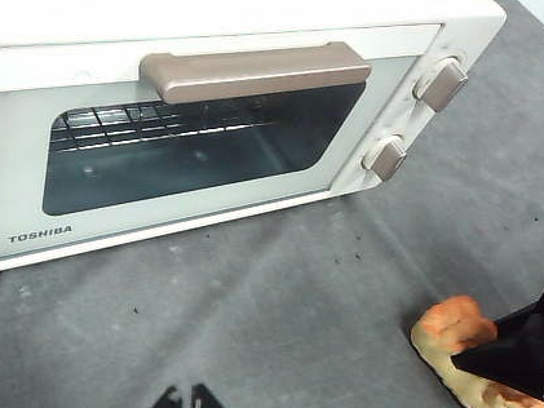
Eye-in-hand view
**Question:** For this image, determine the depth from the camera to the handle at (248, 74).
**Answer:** ~11.7 in

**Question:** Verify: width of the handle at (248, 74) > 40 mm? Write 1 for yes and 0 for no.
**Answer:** 0

